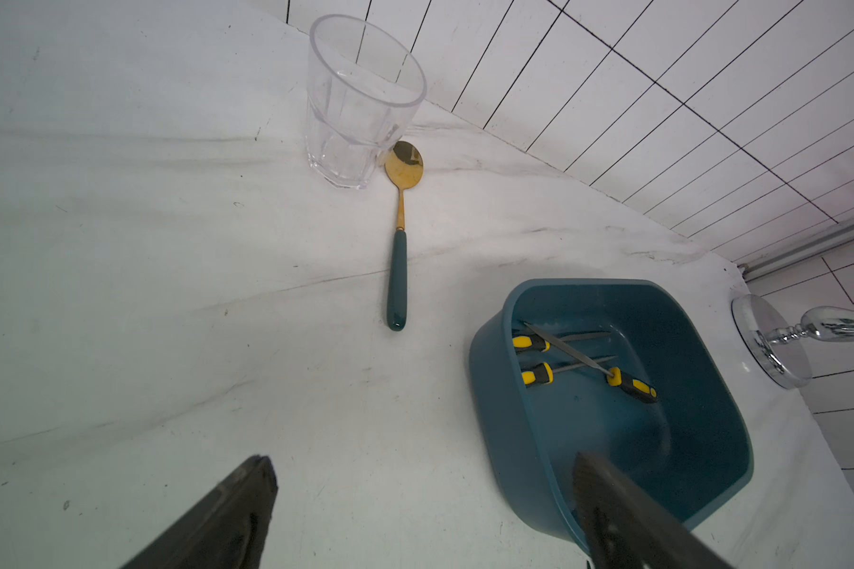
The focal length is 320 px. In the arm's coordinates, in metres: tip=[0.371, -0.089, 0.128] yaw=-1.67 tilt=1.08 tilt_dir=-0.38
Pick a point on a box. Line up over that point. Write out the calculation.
Box: at (485, 375)
Where the gripper would land: (323, 478)
Offset right in the picture ≈ 0.097 m
Offset up in the picture ≈ 0.059 m
Picture right, in the arm's axes = (cos(yaw), sin(yaw)) = (cos(-1.67), sin(-1.67)) = (-0.099, -0.995)
Picture up, in the arm's axes = (-sin(yaw), cos(yaw)) = (0.995, -0.099)
Move = offset right × picture right + offset up × picture up = 0.097 × (-0.099, -0.995) + 0.059 × (0.995, -0.099) = (0.049, -0.102) m
Goal = tip + move = (0.371, -0.089) + (0.049, -0.102) = (0.420, -0.191) m
Length of the move = √(0.049² + (-0.102)²) = 0.113 m
Lined up before moving (within 0.02 m)? 0.113 ≥ 0.02, so no
